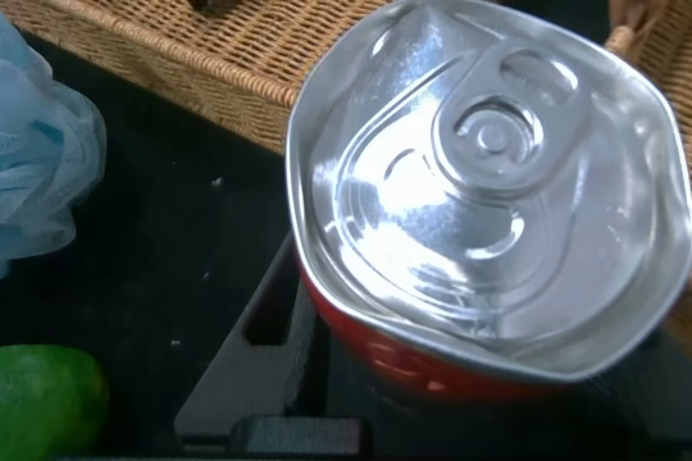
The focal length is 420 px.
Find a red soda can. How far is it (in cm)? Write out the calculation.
Pixel: (490, 192)
Endpoints: (288, 204), (690, 194)
Span in the image = √((690 − 288)² + (204 − 194)²) = 402 px
True span ≈ 8.1 cm
Distance from the camera = focal length × true span ÷ span in the image = 420 × 8.1 ÷ 402 = 8.5 cm
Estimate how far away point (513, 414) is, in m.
0.174
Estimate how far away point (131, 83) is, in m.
0.281
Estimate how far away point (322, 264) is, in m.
0.081
